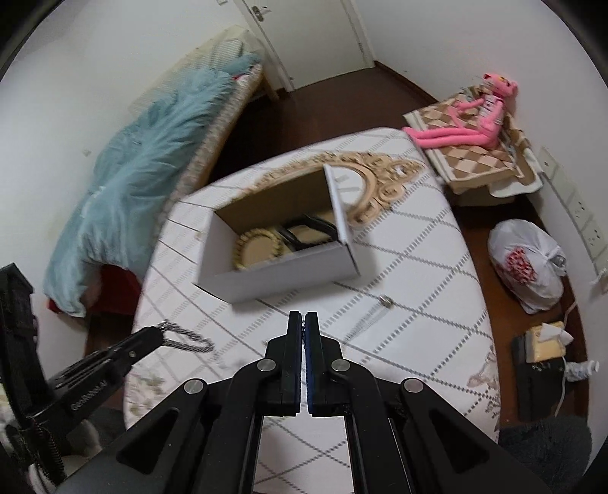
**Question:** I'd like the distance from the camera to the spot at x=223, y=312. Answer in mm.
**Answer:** around 310 millimeters

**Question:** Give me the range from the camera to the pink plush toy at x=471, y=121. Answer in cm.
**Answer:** around 58 centimeters

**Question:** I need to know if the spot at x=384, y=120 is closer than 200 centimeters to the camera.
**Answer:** yes

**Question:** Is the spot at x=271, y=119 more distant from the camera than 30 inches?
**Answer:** yes

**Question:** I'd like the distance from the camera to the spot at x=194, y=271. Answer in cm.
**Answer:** around 38 centimeters

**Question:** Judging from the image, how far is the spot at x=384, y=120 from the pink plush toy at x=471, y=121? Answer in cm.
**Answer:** around 65 centimeters

